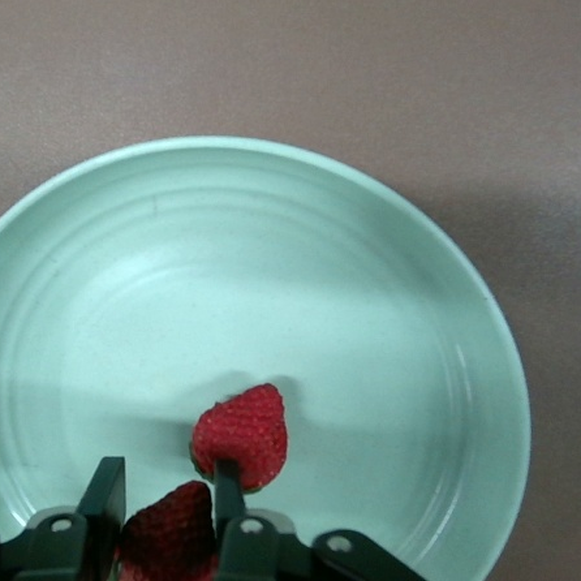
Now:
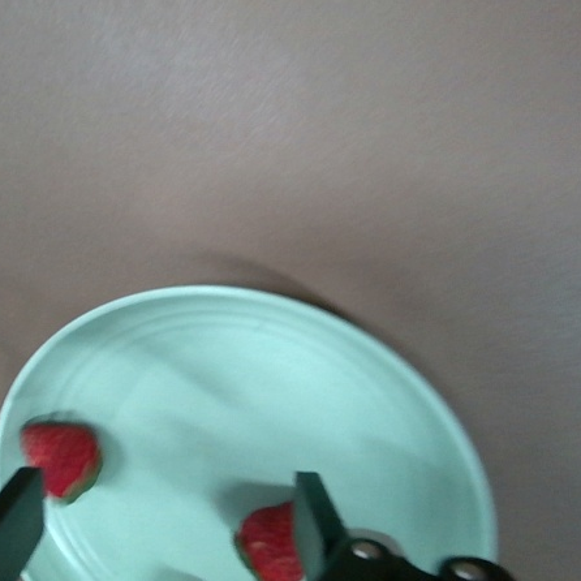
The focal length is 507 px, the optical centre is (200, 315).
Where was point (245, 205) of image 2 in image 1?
[87, 91]
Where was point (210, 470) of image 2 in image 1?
[186, 402]
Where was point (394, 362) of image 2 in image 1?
[301, 158]
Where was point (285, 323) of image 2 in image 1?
[177, 185]
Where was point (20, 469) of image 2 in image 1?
on the gripper
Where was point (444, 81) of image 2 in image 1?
out of view
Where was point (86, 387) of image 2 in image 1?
[13, 366]
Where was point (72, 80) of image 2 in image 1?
out of view
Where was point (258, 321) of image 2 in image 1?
[149, 197]
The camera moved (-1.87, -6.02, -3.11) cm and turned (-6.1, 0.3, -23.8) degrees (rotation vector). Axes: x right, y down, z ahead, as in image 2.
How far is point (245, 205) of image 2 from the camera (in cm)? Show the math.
Same point in image 1: (87, 91)
Lens distortion: small
Corrected for the turn = (87, 91) rotated by (6.1, -0.3, 23.8) degrees = (195, -5)
Disparity in y = -5 - 205 = -210 px
Pixels from centre = -5 - 315 = -320 px
Depth = (focal length · move down - pixels from centre · move ahead) / disparity = (507 · (-6.02) - (-320) · (-3.11)) / (-210) = (-3052.14 - 995.2) / (-210) = -4047.34 / (-210) = 19.3 cm
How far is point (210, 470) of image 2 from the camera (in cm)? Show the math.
Same point in image 1: (186, 402)
Lens distortion: small
Corrected for the turn = (186, 402) rotated by (6.1, -0.3, 23.8) degrees = (161, 335)
Disparity in y = 335 - 470 = -135 px
Pixels from centre = 335 - 315 = 20 px
Depth = (focal length · move down - pixels from centre · move ahead) / disparity = (507 · (-6.02) - 20 · (-3.11)) / (-135) = (-3052.14 - (-62.2)) / (-135) = -2989.94 / (-135) = 22.1 cm
